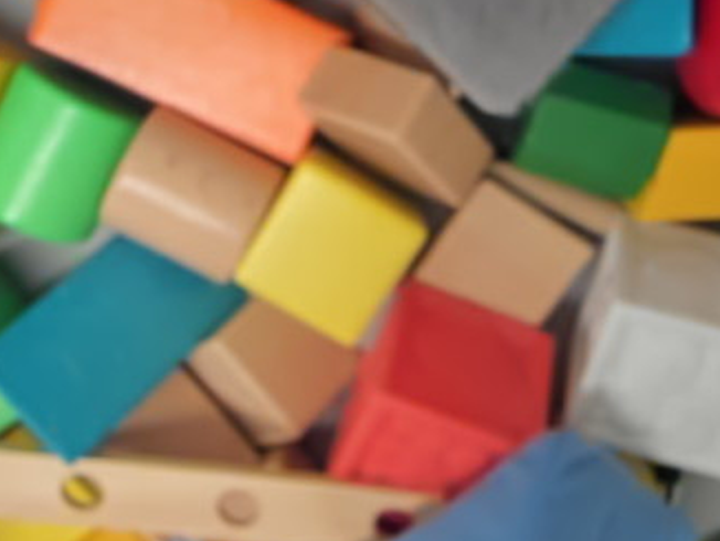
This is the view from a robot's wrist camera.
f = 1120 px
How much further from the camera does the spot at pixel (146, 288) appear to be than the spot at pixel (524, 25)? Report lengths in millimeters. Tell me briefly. Roughly 80 millimeters farther from the camera.
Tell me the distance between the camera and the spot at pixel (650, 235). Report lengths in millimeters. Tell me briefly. Maybe 356 millimeters.
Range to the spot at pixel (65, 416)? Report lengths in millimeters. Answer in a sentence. The spot at pixel (65, 416) sits about 350 millimeters away.
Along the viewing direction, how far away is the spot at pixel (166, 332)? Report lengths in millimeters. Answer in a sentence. The depth is 373 millimeters.
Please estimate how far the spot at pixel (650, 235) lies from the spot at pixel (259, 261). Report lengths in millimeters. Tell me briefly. 125 millimeters
